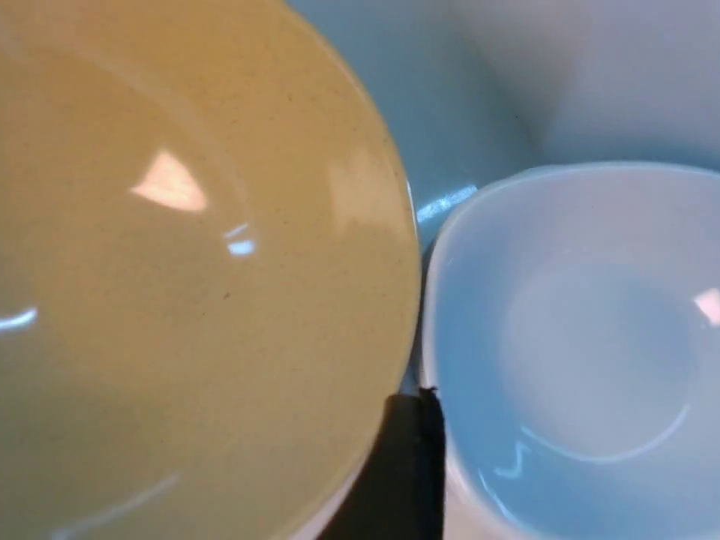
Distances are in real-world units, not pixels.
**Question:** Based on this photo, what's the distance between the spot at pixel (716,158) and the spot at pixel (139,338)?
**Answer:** 9.3 inches

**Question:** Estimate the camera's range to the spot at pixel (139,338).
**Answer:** 11.3 inches

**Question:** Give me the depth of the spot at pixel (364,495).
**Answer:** 3.4 inches

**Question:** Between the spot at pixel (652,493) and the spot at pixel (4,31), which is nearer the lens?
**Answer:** the spot at pixel (652,493)

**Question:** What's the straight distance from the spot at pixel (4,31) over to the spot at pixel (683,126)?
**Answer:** 10.2 inches

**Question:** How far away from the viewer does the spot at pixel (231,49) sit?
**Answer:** 10.7 inches

